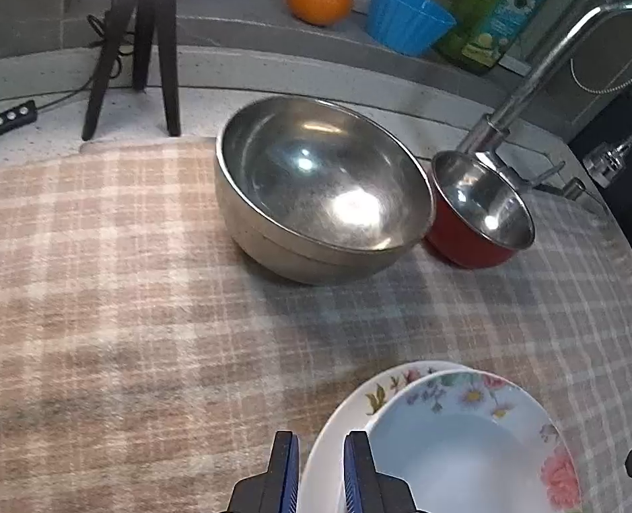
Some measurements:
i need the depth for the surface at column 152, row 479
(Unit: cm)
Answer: 18.0 centimeters
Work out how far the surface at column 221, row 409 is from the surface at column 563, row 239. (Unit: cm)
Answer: 46.9 centimeters
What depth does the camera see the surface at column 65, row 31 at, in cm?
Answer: 32.2 centimeters
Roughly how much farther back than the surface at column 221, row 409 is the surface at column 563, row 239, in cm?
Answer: 25.8 centimeters
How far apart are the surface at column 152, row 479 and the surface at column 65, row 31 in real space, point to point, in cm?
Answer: 41.7 centimeters
